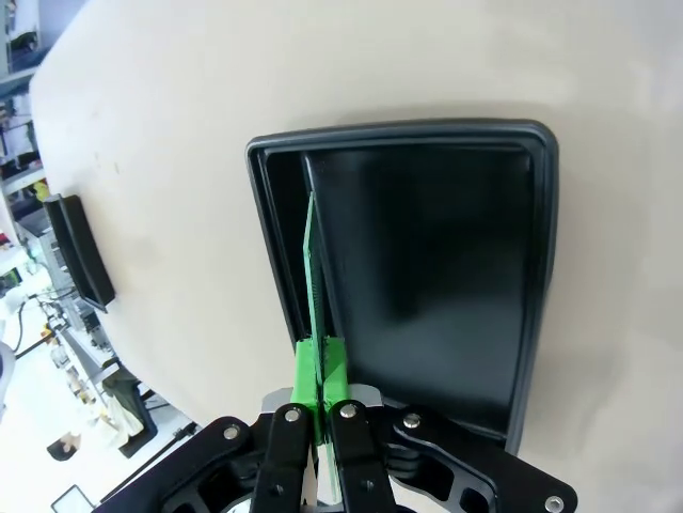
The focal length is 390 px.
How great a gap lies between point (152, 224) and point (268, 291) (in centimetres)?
15.7

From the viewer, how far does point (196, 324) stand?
0.371m

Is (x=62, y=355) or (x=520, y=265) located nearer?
(x=520, y=265)

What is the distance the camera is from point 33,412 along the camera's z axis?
1.658 metres

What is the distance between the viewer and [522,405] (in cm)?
15.6

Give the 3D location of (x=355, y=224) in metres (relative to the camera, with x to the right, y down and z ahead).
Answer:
(0.007, -0.021, 0.197)

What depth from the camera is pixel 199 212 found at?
281 mm

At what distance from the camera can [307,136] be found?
0.155m

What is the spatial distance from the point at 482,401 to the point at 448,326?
52 millimetres

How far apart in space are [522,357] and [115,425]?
9.548 ft

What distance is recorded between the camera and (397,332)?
214mm

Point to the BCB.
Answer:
[312, 280]

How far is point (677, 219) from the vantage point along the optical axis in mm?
107

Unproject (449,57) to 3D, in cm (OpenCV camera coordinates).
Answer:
(4.3, -8.4, 13.5)

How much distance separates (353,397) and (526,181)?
0.104m

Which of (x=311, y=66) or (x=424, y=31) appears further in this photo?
(x=311, y=66)

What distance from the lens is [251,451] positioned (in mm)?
93

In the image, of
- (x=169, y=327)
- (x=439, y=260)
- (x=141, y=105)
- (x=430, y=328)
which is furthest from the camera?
(x=169, y=327)
